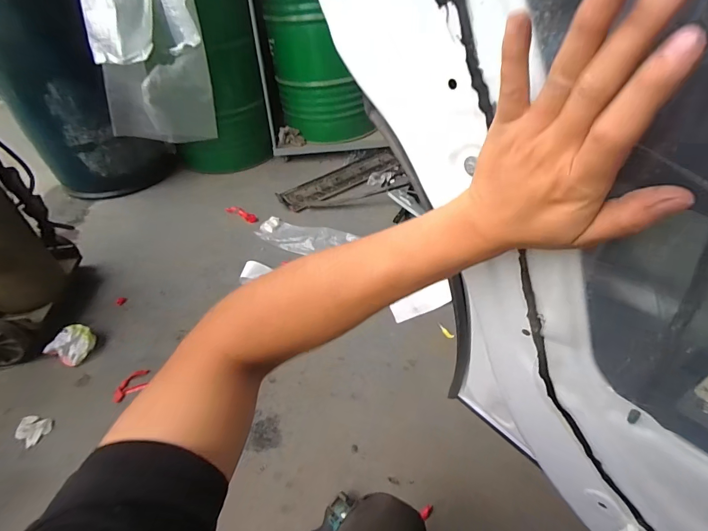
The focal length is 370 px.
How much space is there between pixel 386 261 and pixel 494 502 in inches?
35.44

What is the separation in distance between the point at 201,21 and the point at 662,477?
188.9 centimetres

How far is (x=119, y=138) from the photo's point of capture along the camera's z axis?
1.74 metres

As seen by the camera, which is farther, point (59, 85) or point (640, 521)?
point (59, 85)

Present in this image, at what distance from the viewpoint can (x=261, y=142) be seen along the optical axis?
1.92m

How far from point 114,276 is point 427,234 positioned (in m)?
1.48

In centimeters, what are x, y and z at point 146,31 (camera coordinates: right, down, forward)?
(-78.9, -89.2, 141.4)

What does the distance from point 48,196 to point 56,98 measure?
20.74 inches

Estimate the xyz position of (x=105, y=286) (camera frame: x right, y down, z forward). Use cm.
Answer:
(-92.2, 7.6, 137.8)

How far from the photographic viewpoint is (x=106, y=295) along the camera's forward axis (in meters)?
1.34

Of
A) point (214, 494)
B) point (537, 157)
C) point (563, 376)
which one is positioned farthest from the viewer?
point (563, 376)

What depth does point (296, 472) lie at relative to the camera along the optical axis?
2.988 ft

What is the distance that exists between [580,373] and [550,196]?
0.652 ft

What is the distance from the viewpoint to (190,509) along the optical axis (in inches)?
8.88

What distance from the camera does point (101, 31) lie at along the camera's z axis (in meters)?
1.40

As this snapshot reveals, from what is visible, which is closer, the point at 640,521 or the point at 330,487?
the point at 640,521

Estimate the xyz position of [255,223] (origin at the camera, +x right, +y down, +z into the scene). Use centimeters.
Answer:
(-44.1, -18.7, 166.1)

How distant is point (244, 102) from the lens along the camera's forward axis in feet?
5.86

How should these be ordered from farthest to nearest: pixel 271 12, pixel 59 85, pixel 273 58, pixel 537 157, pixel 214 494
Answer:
pixel 273 58
pixel 271 12
pixel 59 85
pixel 214 494
pixel 537 157

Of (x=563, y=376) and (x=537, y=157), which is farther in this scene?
(x=563, y=376)

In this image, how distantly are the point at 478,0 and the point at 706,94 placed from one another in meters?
0.14

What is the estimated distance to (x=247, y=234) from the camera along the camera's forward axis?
1.62 m

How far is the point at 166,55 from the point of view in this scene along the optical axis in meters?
1.51
